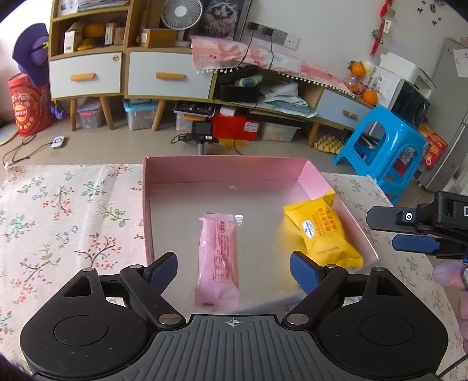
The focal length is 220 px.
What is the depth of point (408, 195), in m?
1.26
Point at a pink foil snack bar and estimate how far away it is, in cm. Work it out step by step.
Position in the image: (217, 257)
Opposite edges: (199, 260), (237, 262)
Size in pixels = √((237 − 199)² + (262 − 260)²) = 38 px
True size ≈ 3.5 cm
Depth = focal length × true size ÷ size in pixels = 220 × 3.5 ÷ 38 = 20.3 cm
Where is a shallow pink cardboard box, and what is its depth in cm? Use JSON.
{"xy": [228, 166], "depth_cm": 29.7}
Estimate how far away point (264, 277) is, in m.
0.22
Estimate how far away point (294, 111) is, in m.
0.97
